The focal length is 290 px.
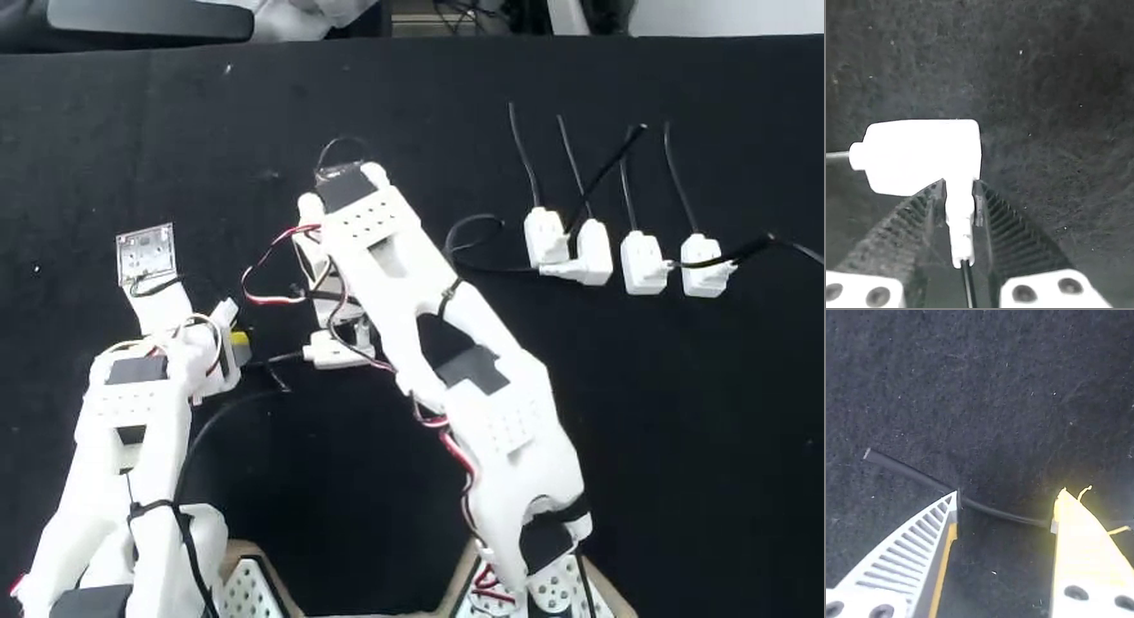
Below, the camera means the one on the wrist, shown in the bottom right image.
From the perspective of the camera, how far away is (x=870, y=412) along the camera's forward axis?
145 millimetres

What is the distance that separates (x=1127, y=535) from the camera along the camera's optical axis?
0.148 metres

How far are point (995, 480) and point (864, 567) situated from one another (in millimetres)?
78

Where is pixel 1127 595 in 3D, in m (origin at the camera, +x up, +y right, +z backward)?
(-0.034, 0.038, -0.074)

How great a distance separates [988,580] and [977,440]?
7.0cm

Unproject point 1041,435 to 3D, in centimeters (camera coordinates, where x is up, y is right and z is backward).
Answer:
(1.4, 3.1, -14.7)

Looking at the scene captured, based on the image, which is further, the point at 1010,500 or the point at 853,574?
the point at 1010,500

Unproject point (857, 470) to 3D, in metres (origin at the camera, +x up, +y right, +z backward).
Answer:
(-0.003, -0.060, -0.145)

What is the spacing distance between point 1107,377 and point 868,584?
14.0 cm

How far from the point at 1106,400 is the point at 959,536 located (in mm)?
102

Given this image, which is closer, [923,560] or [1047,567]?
[923,560]

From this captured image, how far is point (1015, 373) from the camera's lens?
0.482 ft

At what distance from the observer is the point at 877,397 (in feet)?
0.477

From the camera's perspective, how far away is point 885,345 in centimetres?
14.5

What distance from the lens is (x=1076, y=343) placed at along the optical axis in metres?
0.148

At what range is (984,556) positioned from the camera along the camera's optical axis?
0.147 m

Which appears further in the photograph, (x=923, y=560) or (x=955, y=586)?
(x=955, y=586)

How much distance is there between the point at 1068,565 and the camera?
3.42 inches

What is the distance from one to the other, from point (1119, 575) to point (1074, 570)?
0.040ft

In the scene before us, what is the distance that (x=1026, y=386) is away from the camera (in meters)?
0.147

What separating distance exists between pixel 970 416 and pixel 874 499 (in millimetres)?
62
